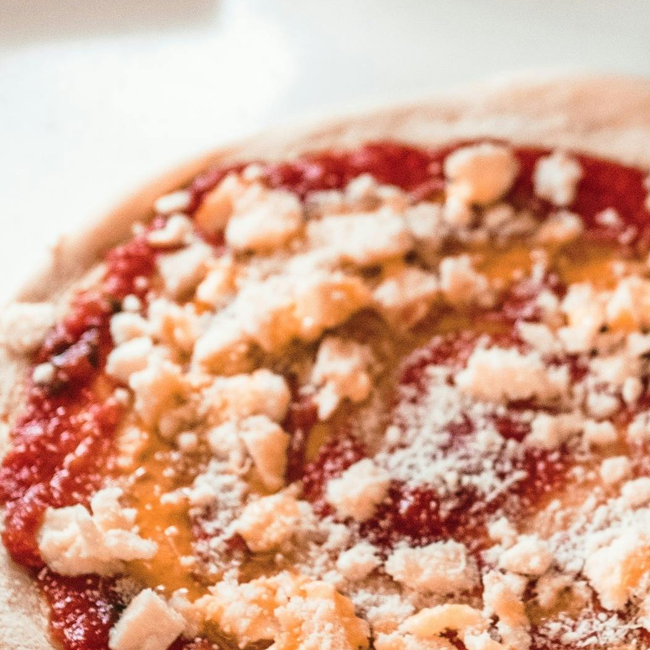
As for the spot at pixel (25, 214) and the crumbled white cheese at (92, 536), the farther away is the spot at pixel (25, 214).
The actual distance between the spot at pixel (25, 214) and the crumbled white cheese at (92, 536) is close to 139 millimeters.
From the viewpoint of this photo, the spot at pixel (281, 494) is 512 millimeters away.
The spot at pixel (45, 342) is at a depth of 545 millimeters.
